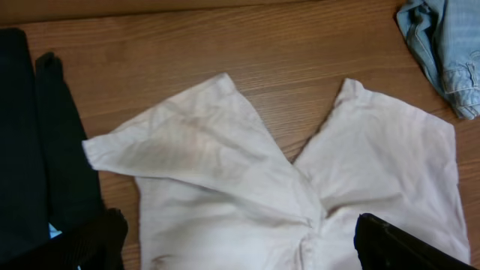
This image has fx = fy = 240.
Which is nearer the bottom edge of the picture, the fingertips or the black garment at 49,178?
The fingertips are closer to the bottom edge than the black garment at 49,178.
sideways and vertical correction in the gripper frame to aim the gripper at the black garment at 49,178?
You'd move 0.281 m left and 0.140 m down.
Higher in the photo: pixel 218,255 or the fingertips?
The fingertips are higher in the photo.
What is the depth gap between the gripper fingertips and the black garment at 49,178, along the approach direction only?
Around 0.218 m to go.
